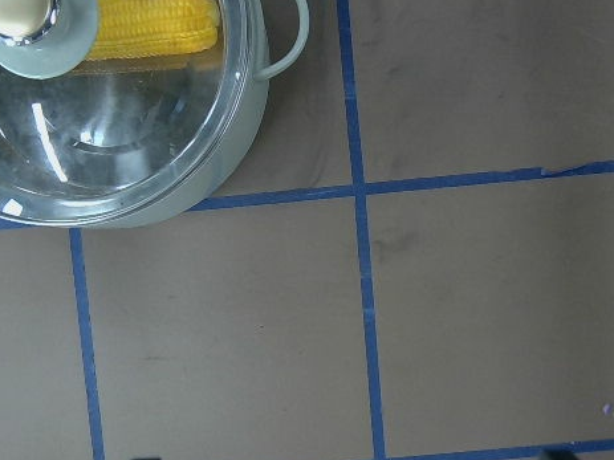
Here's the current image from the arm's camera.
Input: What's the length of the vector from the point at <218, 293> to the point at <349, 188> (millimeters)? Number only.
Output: 141
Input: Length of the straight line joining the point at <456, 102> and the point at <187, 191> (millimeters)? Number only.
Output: 238
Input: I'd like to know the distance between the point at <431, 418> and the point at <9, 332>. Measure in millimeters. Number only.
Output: 367
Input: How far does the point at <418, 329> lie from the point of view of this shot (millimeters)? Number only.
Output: 516
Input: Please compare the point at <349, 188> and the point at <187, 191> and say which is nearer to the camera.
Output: point at <187, 191>
